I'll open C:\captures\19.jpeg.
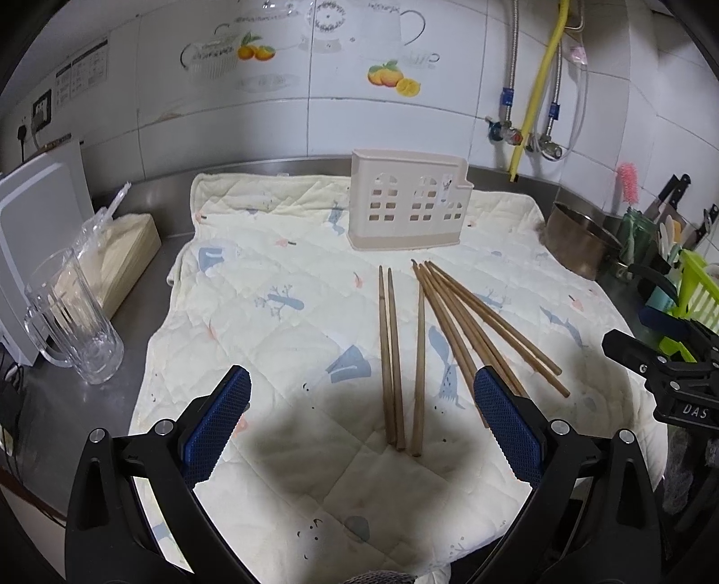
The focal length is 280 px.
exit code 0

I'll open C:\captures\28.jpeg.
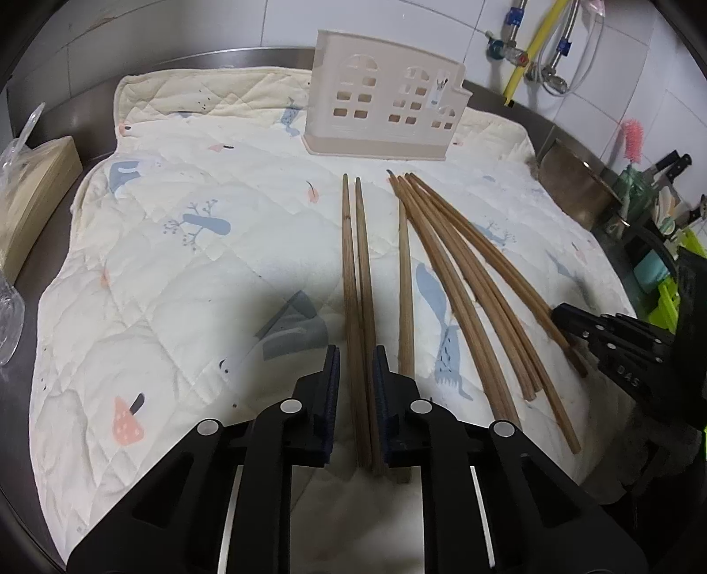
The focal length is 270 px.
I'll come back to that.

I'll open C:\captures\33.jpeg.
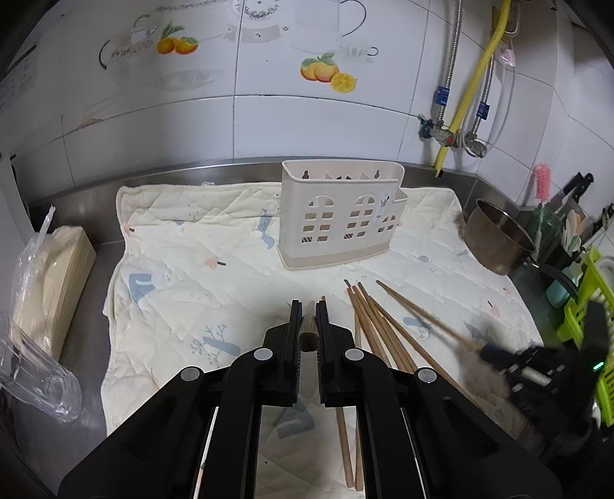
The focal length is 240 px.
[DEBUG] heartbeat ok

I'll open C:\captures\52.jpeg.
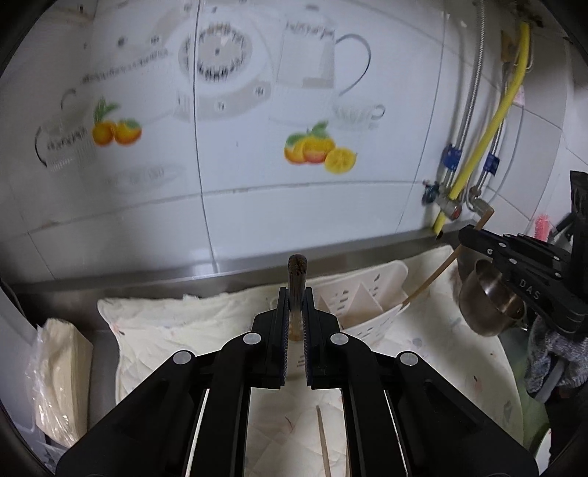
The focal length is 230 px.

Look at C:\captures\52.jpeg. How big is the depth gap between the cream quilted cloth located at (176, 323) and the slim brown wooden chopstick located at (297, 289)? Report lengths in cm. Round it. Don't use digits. eighteen centimetres
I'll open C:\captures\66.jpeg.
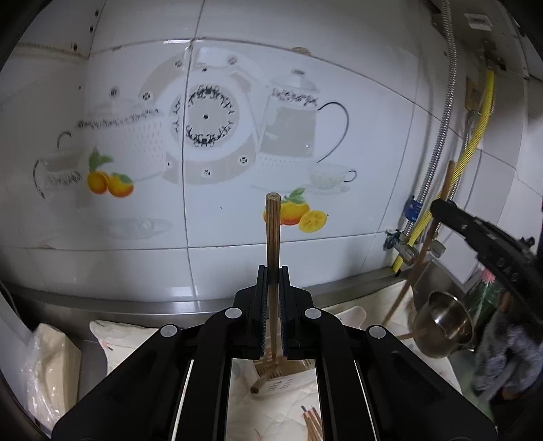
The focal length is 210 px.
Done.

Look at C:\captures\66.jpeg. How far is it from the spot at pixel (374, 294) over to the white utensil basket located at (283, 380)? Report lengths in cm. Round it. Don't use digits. thirty-three centimetres
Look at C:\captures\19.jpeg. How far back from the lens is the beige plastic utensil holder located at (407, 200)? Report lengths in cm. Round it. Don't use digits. thirty-eight centimetres
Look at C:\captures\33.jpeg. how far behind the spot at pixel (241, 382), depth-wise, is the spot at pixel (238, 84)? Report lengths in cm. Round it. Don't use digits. twenty-two centimetres
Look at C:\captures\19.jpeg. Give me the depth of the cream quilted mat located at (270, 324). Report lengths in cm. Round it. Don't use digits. twenty-eight centimetres
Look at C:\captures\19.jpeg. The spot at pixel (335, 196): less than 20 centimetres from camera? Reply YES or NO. NO
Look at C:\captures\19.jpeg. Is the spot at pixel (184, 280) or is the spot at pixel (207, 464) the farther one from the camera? the spot at pixel (184, 280)
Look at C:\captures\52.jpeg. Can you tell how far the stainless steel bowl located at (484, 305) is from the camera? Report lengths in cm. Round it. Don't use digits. thirty-one centimetres
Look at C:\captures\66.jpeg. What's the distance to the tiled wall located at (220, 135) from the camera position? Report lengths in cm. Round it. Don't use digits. twenty centimetres
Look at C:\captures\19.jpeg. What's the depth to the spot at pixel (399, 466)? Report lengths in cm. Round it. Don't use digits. eighteen centimetres
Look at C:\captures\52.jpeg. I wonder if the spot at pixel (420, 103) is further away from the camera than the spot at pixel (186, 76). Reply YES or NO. YES
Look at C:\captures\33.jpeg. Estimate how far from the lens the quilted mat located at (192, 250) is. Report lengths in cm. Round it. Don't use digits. thirty-four centimetres
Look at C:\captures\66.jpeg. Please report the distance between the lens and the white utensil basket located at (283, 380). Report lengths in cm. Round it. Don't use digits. twenty centimetres
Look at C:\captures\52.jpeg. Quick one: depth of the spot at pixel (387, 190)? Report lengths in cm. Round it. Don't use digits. thirty-four centimetres
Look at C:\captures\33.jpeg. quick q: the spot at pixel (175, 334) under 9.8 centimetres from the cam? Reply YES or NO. NO
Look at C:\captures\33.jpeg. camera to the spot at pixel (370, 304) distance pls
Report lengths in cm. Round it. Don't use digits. thirty centimetres
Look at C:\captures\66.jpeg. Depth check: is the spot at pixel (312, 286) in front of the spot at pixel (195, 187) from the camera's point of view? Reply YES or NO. NO
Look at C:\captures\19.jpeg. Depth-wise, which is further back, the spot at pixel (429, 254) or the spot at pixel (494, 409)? the spot at pixel (429, 254)
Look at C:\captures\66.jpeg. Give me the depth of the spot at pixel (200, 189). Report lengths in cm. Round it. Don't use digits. twenty-three centimetres
